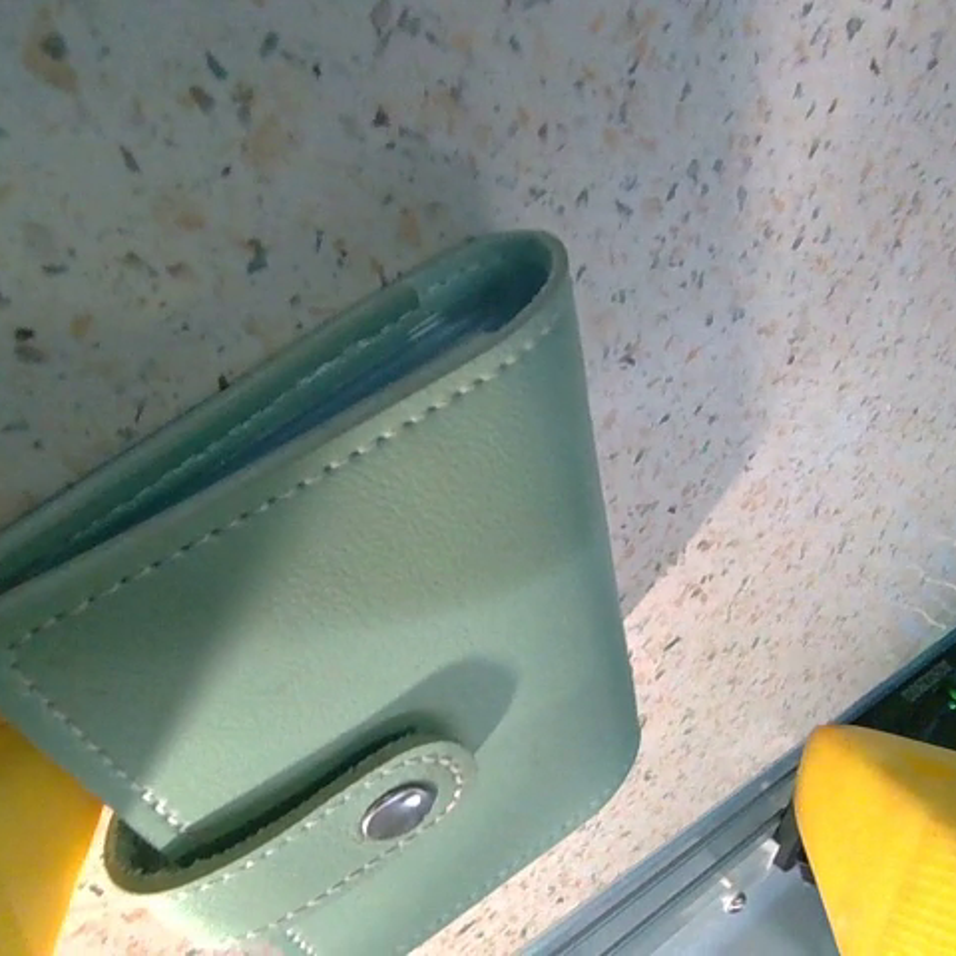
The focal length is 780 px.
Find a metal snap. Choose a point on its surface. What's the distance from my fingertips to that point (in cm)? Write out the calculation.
Where the fingertips would meet: at (446, 761), depth ≈ 9.3 cm
Metal snap: at (397, 811), depth ≈ 9.9 cm
Ahead = object depth - fingertip depth = 9.9 - 9.3 = 0.6 cm
Right of the fingertips ≈ -0.6 cm
Down from the fingertips ≈ 0.9 cm
Total distance = sqrt(ahead^2 + right^2 + down^2) = sqrt(0.6^2 + (-0.6)^2 + 0.9^2) = 1.2 cm
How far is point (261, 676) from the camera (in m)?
0.081
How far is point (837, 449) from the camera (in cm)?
19.7
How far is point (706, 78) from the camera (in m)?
0.111
